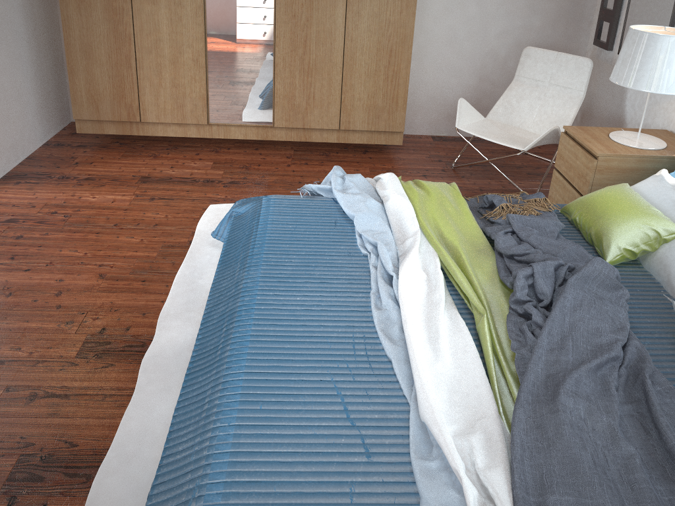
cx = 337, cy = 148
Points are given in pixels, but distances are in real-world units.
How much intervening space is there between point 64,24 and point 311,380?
290 centimetres

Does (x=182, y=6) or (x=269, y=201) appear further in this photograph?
(x=182, y=6)

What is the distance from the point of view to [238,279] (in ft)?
6.91

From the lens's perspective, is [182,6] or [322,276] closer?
[322,276]

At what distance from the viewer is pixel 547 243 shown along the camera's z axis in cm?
213

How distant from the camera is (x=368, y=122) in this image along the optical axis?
386 centimetres

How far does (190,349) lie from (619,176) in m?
2.21

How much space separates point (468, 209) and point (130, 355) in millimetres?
1470

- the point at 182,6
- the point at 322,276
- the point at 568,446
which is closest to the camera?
the point at 568,446

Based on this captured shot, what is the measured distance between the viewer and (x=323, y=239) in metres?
2.36

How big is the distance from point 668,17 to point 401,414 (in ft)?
9.41

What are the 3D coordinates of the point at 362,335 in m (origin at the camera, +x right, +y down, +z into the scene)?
(0.08, 0.59, 1.81)

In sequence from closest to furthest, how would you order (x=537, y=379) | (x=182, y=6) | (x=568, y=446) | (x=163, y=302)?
(x=568, y=446) < (x=537, y=379) < (x=163, y=302) < (x=182, y=6)

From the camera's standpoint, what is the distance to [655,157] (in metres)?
2.88

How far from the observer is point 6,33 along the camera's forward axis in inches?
135

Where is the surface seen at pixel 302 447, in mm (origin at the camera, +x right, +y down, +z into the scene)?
(-87, 734, 1412)

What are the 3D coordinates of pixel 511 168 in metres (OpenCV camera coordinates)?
(1.20, 0.14, 3.99)

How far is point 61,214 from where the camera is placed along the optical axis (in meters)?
3.05

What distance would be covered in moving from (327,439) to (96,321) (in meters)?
1.24

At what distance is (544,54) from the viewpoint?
388cm

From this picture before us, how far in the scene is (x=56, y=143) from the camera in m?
3.98

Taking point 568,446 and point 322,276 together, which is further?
point 322,276

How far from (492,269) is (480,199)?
760 mm
